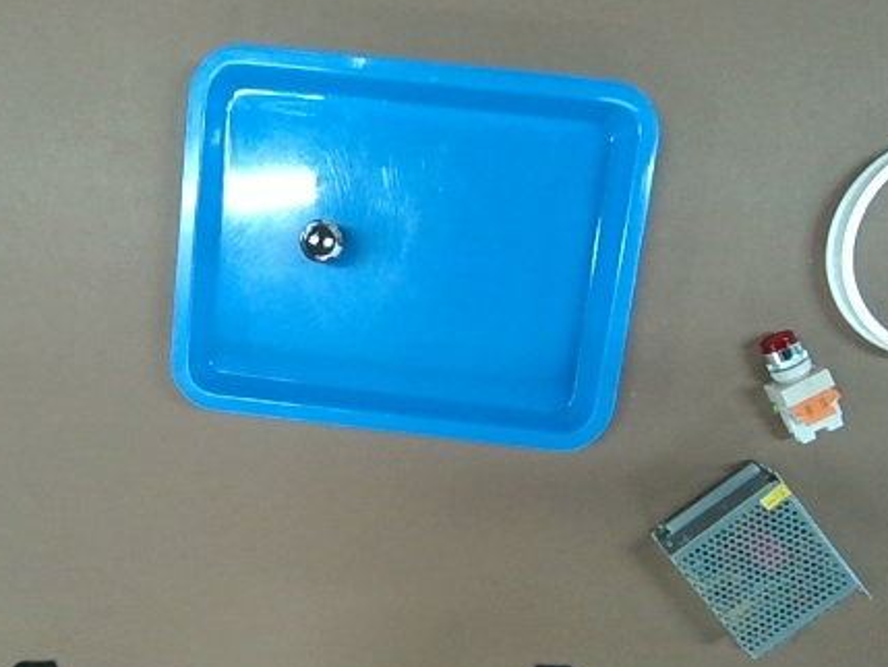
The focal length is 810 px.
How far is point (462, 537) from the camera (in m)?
0.649
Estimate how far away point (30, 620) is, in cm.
68.3
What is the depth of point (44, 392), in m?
0.647
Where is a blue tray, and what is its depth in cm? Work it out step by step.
Position in the image: (485, 191)
Edge pixels: (182, 220), (637, 271)
Span in the image = √((637 - 182)² + (271 - 220)²) = 458 px
True span ≈ 33.2 cm
Depth = focal length × true span / span in the image = 810 × 33.2 / 458 = 58.7 cm
